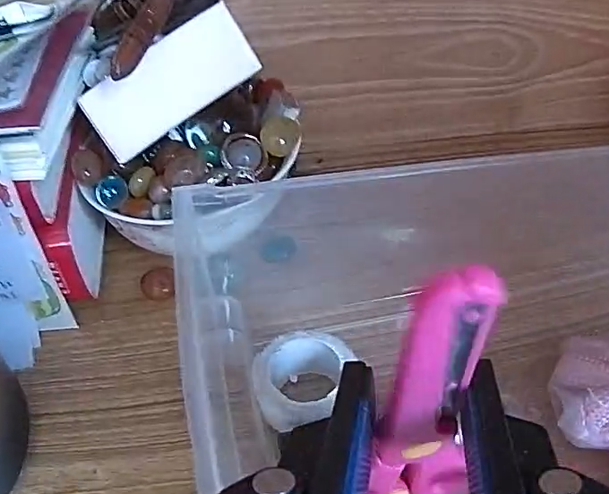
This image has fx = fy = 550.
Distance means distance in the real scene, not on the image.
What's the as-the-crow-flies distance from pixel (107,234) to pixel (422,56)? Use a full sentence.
The distance of pixel (107,234) from pixel (422,56) is about 203 millimeters.

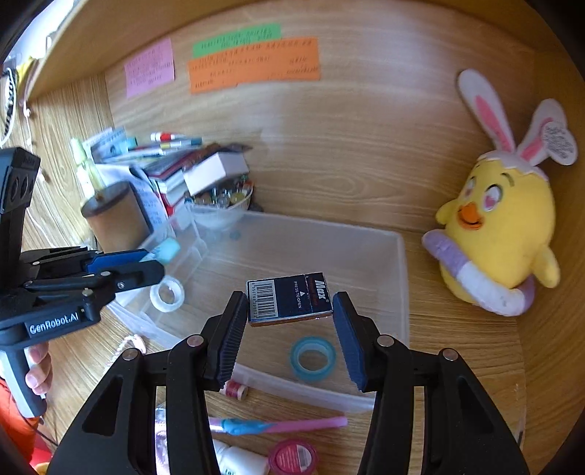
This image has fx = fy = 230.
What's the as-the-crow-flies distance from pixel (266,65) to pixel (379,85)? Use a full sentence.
The distance of pixel (266,65) from pixel (379,85) is about 151 millimeters.

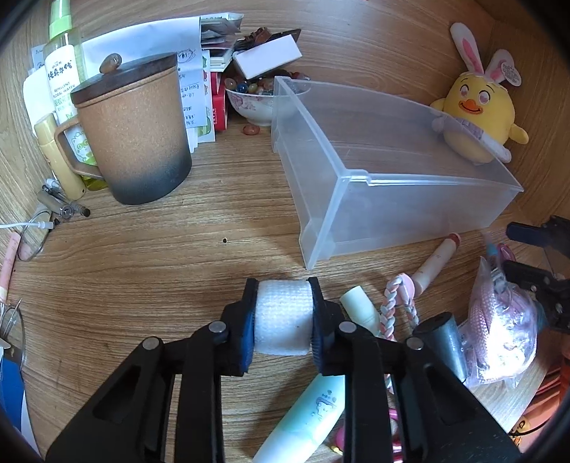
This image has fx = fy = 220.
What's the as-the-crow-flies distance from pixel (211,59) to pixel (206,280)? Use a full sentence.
The distance of pixel (211,59) from pixel (206,280) is about 200 millimeters.

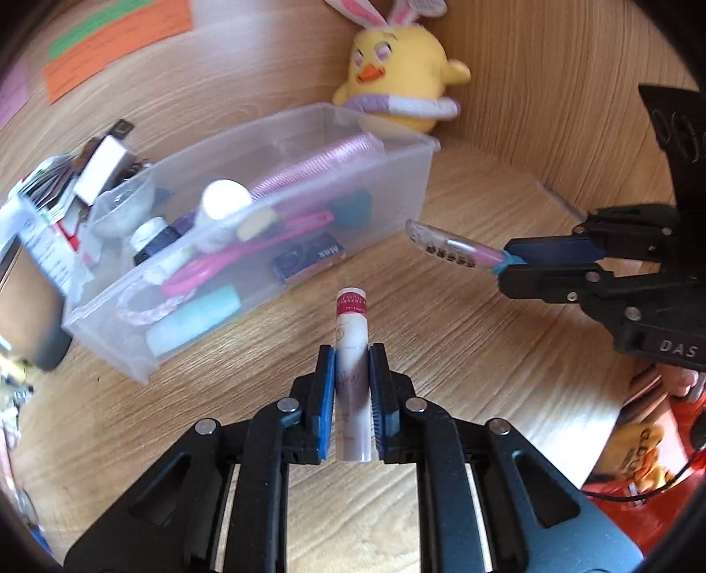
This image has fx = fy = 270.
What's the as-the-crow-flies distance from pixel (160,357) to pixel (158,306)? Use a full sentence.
The distance of pixel (160,357) from pixel (158,306) is about 47 millimeters.

